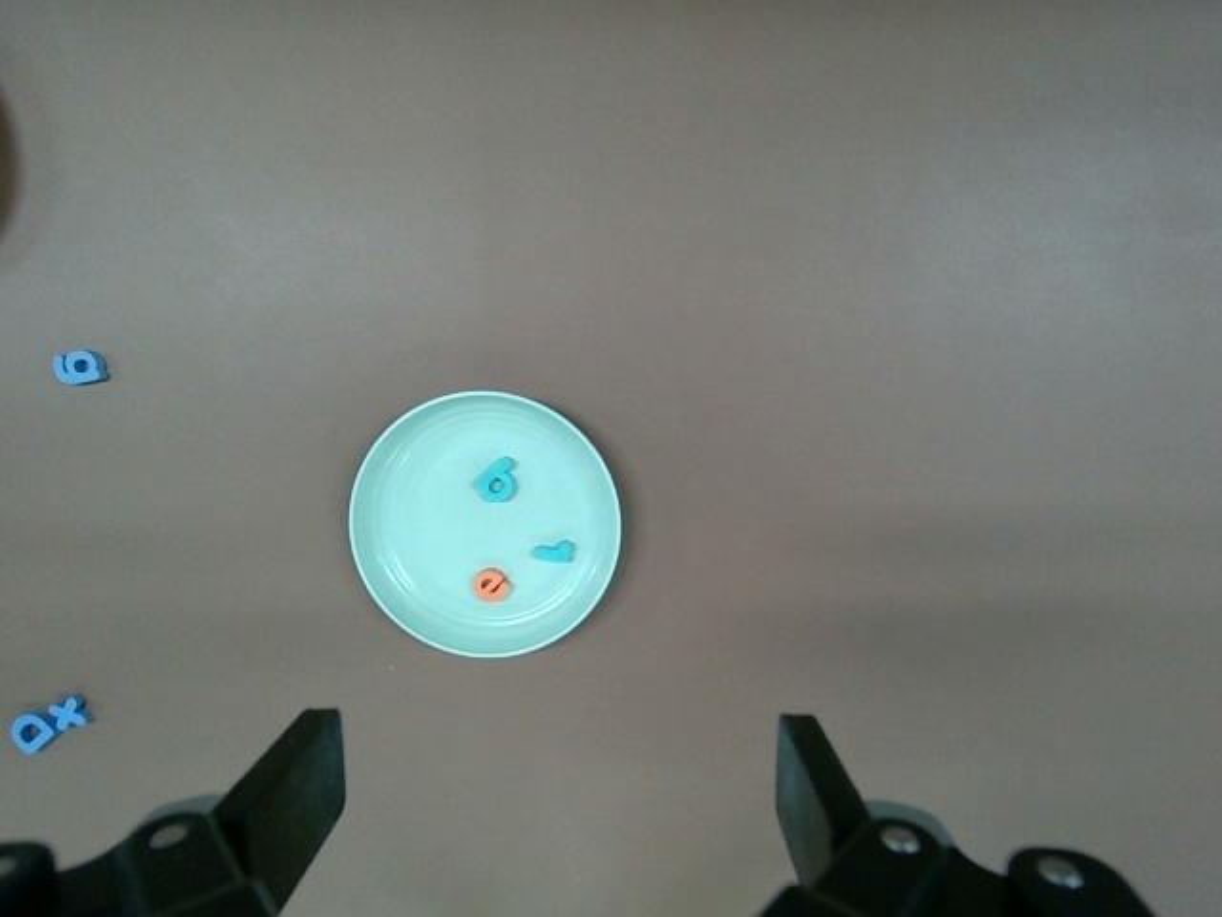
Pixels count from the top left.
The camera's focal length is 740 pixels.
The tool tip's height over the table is 0.394 m.
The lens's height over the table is 0.547 m.
